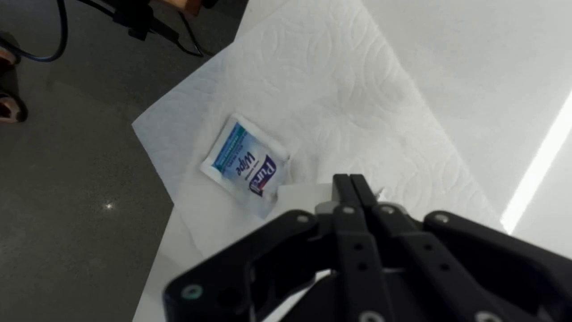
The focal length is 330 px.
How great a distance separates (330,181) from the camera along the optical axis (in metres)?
0.21

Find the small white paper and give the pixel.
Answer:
(303, 197)

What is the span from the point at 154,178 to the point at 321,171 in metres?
1.20

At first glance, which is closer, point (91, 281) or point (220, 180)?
point (220, 180)

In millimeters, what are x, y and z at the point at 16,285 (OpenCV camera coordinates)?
(-1169, 532, 1415)

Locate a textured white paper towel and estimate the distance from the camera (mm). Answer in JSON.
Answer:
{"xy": [339, 90], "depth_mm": 208}

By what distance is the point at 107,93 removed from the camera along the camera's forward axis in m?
1.26

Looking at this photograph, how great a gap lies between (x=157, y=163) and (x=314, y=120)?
11.7cm

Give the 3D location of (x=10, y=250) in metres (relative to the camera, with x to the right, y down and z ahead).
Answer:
(-1.181, 0.375, 1.397)

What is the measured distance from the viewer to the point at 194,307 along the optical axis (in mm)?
81

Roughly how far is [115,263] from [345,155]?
1418 mm

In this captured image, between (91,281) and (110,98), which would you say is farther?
(91,281)

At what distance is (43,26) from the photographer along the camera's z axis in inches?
49.31

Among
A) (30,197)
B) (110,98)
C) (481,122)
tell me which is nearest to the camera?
(481,122)

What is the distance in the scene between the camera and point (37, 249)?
54.26 inches

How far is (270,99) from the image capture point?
0.22 metres

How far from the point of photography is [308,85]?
212 millimetres

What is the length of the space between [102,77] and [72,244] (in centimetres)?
69.5

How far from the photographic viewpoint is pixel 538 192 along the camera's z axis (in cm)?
19.5
